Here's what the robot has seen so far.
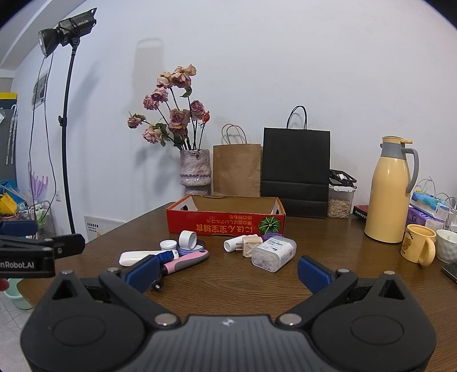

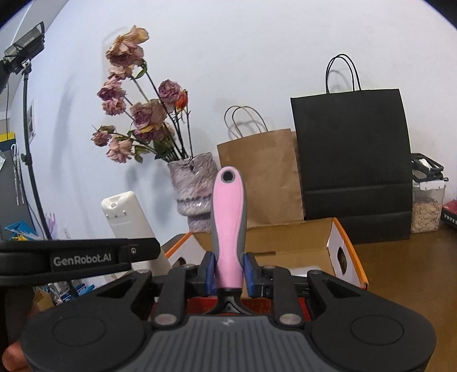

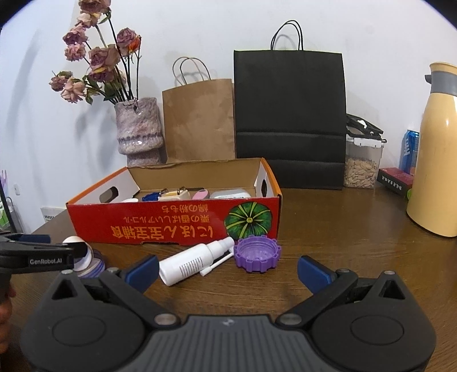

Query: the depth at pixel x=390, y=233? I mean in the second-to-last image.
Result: Roughly 37.0cm.
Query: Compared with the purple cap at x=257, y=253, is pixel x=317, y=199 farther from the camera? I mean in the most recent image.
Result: Yes
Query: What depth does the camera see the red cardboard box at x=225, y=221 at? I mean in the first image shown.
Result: 57.5cm, roughly.
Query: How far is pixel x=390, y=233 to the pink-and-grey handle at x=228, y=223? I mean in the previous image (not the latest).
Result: ~42.0cm
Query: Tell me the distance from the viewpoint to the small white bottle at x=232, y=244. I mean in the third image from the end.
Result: I'd estimate 48.9cm.
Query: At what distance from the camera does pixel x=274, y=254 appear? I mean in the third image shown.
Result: It's about 23.4cm away.
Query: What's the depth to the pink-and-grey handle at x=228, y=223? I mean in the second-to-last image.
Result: I'd estimate 15.7cm.
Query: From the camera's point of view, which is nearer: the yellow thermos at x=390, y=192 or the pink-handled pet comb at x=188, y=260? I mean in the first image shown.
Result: I'd say the pink-handled pet comb.
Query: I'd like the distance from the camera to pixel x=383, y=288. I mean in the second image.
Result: Its depth is about 26.0cm.
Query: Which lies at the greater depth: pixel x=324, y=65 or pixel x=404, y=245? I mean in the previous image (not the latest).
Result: Probably pixel x=324, y=65.
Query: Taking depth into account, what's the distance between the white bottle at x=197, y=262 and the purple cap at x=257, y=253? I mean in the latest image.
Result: Roughly 6.9cm.
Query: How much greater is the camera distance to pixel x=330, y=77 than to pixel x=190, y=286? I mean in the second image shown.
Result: Looks like 32.8cm.
